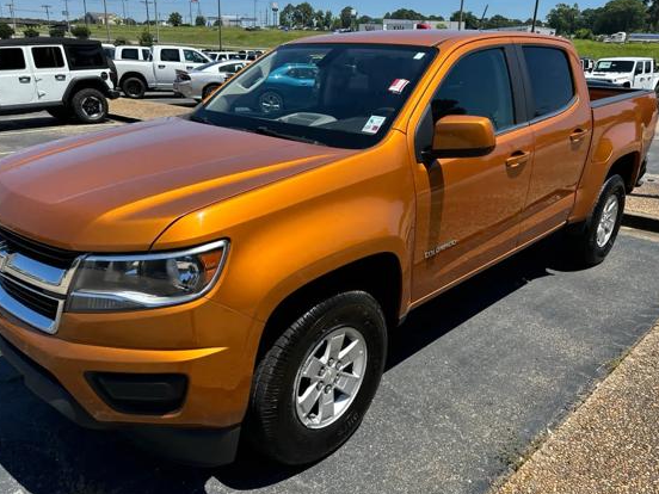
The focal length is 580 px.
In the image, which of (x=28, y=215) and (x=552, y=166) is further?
(x=552, y=166)

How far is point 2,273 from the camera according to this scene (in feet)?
7.51

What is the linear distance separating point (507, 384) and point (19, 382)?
2731 millimetres

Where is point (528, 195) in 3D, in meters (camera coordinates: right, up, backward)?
(1.28, 0.33, -3.74)

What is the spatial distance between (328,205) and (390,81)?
1.04 meters

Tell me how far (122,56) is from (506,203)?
19.9 metres

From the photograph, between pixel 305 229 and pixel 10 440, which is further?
pixel 10 440

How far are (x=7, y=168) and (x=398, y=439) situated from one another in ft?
7.33

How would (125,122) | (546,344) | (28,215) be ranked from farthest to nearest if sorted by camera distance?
1. (125,122)
2. (546,344)
3. (28,215)

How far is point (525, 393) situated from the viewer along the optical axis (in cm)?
322

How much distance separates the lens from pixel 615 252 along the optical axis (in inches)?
219

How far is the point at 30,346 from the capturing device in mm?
2116

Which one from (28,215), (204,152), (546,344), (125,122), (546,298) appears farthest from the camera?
(125,122)

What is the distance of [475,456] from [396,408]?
50cm

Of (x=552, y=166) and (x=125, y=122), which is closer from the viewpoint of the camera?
(x=552, y=166)

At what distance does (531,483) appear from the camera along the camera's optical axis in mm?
2525

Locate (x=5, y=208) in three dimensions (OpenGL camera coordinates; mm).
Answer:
(-1288, 154, -2294)

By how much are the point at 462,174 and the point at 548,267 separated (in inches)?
97.8

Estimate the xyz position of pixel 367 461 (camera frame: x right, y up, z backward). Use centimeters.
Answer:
(17, -99, -266)

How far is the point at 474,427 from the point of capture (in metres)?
2.91

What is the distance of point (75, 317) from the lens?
6.50ft

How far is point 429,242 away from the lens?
2970 mm

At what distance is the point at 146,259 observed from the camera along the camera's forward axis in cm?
194
